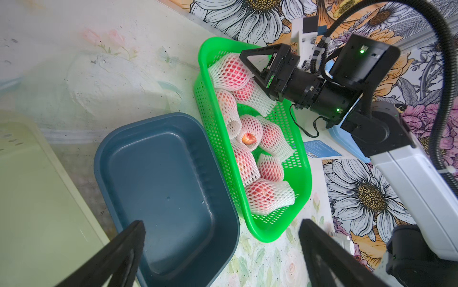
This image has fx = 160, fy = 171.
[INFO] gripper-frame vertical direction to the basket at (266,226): Down.
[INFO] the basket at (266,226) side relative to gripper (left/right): Right.
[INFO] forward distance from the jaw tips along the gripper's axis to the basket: 13.6 cm.
